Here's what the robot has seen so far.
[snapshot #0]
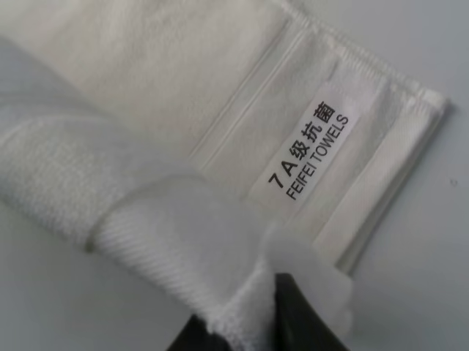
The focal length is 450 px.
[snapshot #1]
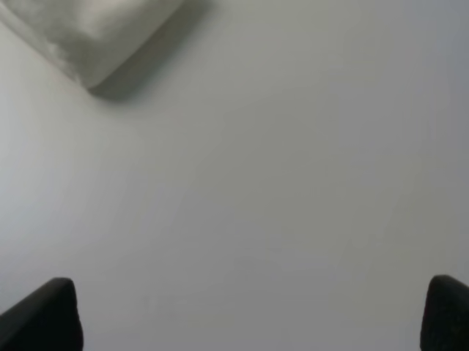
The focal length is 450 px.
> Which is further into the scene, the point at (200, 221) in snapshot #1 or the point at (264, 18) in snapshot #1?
the point at (264, 18) in snapshot #1
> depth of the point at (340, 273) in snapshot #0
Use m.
0.253 meters
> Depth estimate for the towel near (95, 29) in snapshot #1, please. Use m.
0.439 meters
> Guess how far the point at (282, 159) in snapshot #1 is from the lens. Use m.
0.414 meters
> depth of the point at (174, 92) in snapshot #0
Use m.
0.276 meters
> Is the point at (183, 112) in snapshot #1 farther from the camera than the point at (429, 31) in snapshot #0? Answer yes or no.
yes
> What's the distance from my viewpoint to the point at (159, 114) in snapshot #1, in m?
0.432 meters
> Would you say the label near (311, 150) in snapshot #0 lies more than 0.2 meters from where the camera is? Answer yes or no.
yes
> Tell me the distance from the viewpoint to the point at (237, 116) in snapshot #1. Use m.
0.433 meters
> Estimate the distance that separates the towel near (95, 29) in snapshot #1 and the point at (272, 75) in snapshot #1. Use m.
0.180 meters
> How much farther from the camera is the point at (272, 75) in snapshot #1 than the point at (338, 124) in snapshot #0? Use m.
0.185 meters
